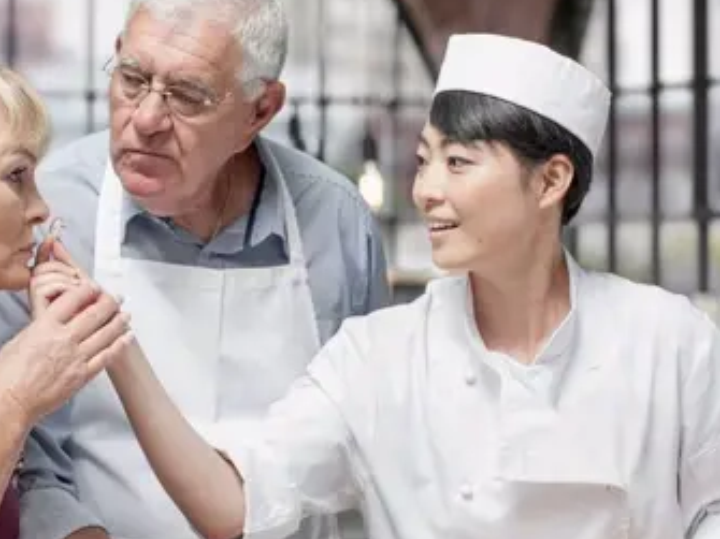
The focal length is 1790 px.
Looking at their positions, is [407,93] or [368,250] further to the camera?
[407,93]

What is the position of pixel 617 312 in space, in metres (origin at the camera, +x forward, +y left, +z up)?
(2.68, -0.38, -0.06)

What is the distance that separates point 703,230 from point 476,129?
17.1 ft

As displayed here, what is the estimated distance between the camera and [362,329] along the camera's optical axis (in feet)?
9.01

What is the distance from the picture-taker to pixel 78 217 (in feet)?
9.56

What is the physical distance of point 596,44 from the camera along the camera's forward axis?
8512 millimetres

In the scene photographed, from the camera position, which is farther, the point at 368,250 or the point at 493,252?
the point at 368,250

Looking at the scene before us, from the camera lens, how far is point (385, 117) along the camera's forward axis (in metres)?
9.43

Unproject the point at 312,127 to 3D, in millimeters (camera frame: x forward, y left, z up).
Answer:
(9302, 246, 735)

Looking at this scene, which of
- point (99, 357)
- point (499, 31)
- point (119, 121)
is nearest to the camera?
point (99, 357)

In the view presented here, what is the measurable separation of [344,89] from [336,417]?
6.81 metres

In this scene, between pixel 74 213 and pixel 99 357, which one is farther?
pixel 74 213

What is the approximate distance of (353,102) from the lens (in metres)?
9.37

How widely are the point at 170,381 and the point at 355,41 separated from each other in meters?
6.52

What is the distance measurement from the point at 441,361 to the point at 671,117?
215 inches

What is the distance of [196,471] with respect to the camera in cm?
252

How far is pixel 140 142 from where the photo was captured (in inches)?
108

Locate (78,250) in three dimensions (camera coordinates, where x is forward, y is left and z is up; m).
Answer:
(2.90, 0.46, 0.03)

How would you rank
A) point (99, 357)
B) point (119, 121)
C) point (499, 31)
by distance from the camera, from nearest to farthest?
point (99, 357), point (119, 121), point (499, 31)

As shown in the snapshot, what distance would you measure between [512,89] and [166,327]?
2.40 feet

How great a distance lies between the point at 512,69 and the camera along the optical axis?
8.49 ft

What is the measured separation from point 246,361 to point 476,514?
1.84ft

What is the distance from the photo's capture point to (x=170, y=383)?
294 centimetres
